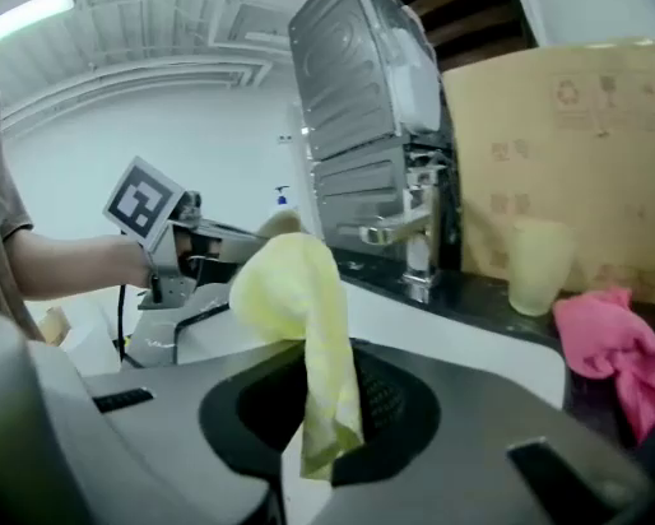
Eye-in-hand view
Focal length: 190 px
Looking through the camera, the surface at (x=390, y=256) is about 71.9 centimeters away.
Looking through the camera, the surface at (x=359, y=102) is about 53.0 centimeters away.
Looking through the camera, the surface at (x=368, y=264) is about 39.1 centimeters away.
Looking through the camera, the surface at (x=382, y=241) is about 19.3 centimeters away.
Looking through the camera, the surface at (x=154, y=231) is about 13.4 centimeters away.
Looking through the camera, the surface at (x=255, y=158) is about 190.7 centimeters away.
